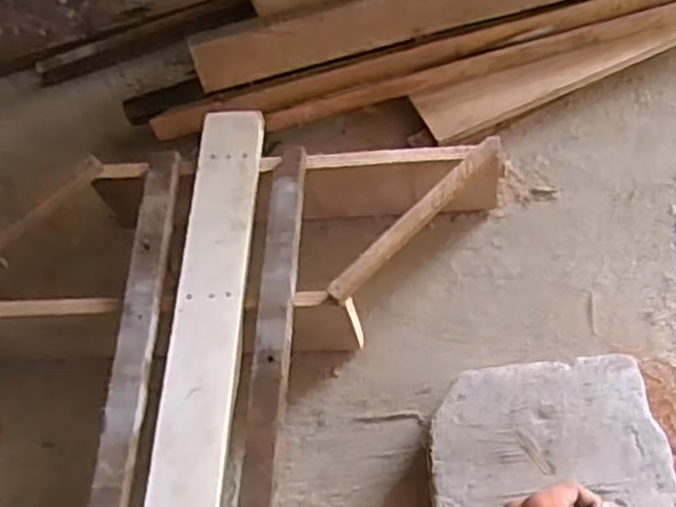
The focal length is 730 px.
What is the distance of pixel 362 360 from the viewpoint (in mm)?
868

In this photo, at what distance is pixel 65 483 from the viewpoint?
0.843 m

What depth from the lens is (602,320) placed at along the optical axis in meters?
0.832

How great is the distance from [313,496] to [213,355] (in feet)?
0.626

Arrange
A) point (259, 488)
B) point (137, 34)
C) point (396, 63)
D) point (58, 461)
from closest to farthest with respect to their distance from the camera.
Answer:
point (259, 488)
point (58, 461)
point (396, 63)
point (137, 34)

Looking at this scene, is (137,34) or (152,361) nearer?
(152,361)

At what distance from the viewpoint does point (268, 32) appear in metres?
0.940

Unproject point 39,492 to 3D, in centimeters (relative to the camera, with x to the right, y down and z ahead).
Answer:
(-32.6, 26.7, 84.5)

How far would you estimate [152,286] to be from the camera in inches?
31.86

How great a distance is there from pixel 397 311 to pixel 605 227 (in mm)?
283

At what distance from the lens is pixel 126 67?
116.2 centimetres

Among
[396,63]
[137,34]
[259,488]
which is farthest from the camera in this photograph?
[137,34]

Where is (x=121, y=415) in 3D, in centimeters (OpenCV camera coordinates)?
(-20.5, 15.8, 73.3)

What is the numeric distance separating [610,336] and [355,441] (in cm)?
32.2

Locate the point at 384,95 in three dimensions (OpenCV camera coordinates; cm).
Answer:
(6.6, -20.7, 99.7)

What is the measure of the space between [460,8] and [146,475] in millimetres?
675

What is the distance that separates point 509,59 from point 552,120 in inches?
3.91

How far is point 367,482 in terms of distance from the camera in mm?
790

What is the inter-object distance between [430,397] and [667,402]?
27.0 centimetres

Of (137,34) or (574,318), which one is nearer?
(574,318)

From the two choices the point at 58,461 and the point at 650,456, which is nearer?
the point at 650,456

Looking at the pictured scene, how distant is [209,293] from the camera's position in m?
0.790

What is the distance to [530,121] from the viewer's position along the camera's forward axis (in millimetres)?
988
